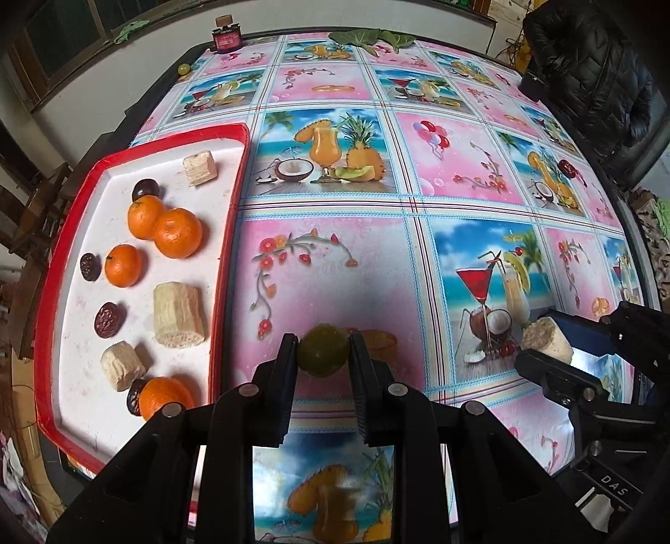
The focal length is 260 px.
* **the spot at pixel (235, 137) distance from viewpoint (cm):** 20.9
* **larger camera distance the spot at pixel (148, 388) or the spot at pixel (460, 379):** spot at pixel (460, 379)
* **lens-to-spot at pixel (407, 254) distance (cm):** 17.9
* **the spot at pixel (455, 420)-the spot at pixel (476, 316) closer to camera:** spot at pixel (455, 420)
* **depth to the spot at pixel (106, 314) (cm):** 14.0
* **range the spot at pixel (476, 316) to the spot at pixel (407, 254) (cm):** 6.9
